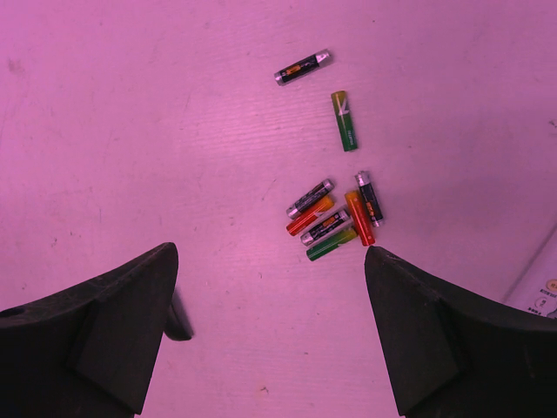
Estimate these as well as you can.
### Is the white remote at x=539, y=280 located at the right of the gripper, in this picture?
yep

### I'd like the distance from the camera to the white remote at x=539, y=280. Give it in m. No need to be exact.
0.22

